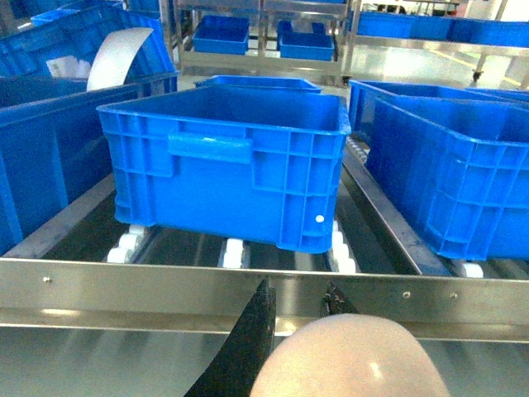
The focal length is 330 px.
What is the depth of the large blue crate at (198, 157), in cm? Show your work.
Real size ≈ 29.1 cm
Opposite edges: (110, 146), (339, 176)
Apparent size = sqrt((339 - 110)^2 + (176 - 146)^2) = 231 px
Depth = focal length * real size / apparent size = 330 * 29.1 / 231 = 41.6 cm
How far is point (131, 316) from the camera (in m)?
0.392
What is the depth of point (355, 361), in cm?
6.7
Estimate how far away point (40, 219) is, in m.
0.429
